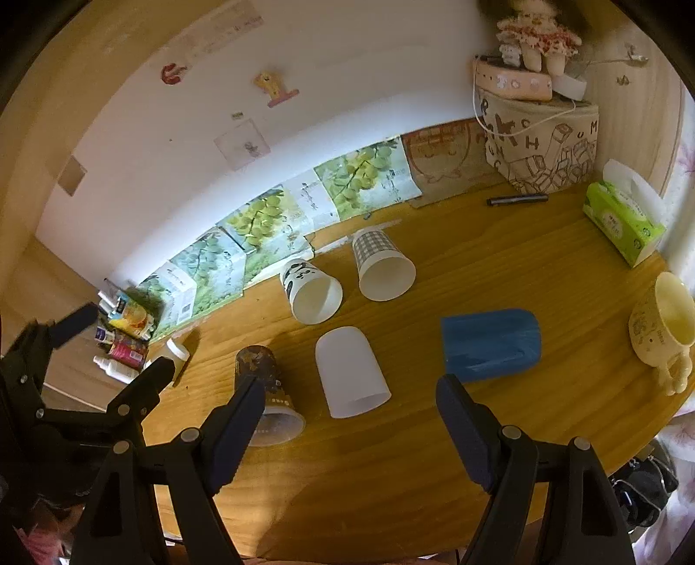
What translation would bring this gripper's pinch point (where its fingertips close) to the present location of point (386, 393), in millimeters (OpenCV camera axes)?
(34, 52, 135)

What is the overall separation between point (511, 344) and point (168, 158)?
0.545m

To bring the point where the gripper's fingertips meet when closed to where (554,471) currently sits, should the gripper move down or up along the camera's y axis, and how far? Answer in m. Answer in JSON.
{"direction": "down", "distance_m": 0.018}

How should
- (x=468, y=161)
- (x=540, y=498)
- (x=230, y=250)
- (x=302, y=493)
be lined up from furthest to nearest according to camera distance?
(x=230, y=250) → (x=468, y=161) → (x=302, y=493) → (x=540, y=498)

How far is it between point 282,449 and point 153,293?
0.532 m

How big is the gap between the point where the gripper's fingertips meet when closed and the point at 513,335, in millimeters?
180

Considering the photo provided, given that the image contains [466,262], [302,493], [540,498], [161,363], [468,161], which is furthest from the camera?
[468,161]

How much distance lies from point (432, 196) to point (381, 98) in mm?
189

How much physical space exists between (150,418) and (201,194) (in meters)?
0.473

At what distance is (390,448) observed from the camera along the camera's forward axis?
0.265m

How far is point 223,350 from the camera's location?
425 millimetres

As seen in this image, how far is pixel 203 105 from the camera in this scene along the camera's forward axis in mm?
268

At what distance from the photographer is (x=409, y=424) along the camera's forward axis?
0.888 ft

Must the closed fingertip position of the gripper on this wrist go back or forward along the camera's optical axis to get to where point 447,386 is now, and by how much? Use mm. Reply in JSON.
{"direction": "back", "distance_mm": 25}

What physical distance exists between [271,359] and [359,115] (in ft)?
1.264

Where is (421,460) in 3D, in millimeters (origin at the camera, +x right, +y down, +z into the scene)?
(74, 163, 247)

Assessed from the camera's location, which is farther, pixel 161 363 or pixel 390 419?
pixel 390 419

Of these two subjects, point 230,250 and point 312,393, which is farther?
point 230,250

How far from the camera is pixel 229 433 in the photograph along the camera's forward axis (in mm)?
79

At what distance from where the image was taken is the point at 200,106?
0.878ft

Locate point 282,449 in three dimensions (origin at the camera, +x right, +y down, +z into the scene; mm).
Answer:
(-90, 184, 305)

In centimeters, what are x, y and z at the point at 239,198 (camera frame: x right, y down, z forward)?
(-20.1, -19.5, 42.3)

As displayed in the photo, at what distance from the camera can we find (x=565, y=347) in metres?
0.238

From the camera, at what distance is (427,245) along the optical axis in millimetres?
378

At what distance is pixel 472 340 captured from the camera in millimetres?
234

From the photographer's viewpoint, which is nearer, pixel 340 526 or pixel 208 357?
pixel 340 526

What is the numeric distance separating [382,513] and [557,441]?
20.6cm
